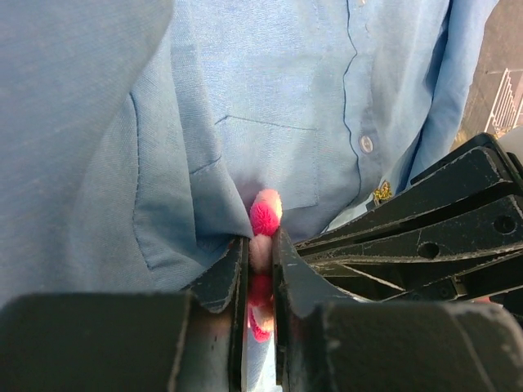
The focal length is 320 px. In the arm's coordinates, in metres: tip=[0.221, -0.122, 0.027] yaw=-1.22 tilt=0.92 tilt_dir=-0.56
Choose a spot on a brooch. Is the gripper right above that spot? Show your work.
Brooch: at (265, 214)
Going straight down, the gripper lands at: (262, 237)
Error right in the picture ≈ 0.000 m
Error up in the picture ≈ 0.013 m
Picture right, in the arm's axes = (cos(yaw), sin(yaw)) = (cos(-1.22), sin(-1.22)) = (0.344, -0.939)
Picture up, in the arm's axes = (-sin(yaw), cos(yaw)) = (0.939, 0.344)
Move = error right × picture right + error up × picture up = 0.000 × (0.344, -0.939) + 0.013 × (0.939, 0.344) = (0.012, 0.004) m
Goal = tip + move = (0.221, -0.122) + (0.012, 0.004) = (0.233, -0.118) m
Length of the move = √(0.012² + 0.004²) = 0.013 m
Lined up (within 0.02 m)? 0.013 < 0.02, so yes
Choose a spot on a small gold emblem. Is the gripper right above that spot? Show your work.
Small gold emblem: at (382, 193)
Going straight down, the gripper lands at: (262, 237)
Error right in the picture ≈ 0.156 m
Error up in the picture ≈ -0.024 m (as if seen from straight overhead; perspective puts the point's pixel above the landing spot)
Picture right, in the arm's axes = (cos(yaw), sin(yaw)) = (cos(-1.22), sin(-1.22)) = (0.344, -0.939)
Picture up, in the arm's axes = (-sin(yaw), cos(yaw)) = (0.939, 0.344)
Move = error right × picture right + error up × picture up = 0.156 × (0.344, -0.939) + (-0.024) × (0.939, 0.344) = (0.031, -0.155) m
Goal = tip + move = (0.221, -0.122) + (0.031, -0.155) = (0.252, -0.277) m
Length of the move = √(0.031² + (-0.155)²) = 0.158 m
Lined up (within 0.02 m)? 0.158 ≥ 0.02, so no
